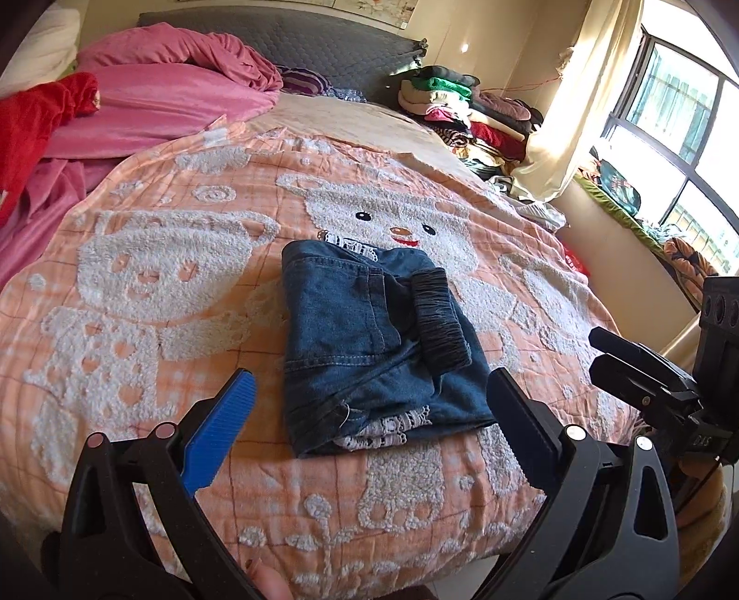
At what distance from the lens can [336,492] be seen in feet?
0.561

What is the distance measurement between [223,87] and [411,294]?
754 millimetres

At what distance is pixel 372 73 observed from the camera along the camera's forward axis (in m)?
1.616

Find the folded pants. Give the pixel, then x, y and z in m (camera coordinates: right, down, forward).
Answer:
(369, 342), at (0.000, 0.030, 0.203)

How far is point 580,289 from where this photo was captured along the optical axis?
489 mm

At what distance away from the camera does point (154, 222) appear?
26.9 cm

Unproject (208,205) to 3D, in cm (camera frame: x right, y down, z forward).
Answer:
(-22.5, -13.1, 34.1)

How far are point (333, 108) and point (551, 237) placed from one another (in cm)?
112.4

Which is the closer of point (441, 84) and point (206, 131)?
point (206, 131)

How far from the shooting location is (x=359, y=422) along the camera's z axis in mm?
164

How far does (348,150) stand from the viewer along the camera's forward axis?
673 millimetres

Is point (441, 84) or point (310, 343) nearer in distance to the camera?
point (310, 343)

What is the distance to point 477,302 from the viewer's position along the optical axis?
0.369m

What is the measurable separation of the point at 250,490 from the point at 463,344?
0.611 feet

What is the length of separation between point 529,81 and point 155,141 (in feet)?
9.269

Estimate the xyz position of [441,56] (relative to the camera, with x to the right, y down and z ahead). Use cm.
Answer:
(63.2, -212.5, 177.0)

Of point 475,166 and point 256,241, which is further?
point 475,166

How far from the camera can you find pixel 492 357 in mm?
299

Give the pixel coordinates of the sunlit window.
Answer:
(685, 124)
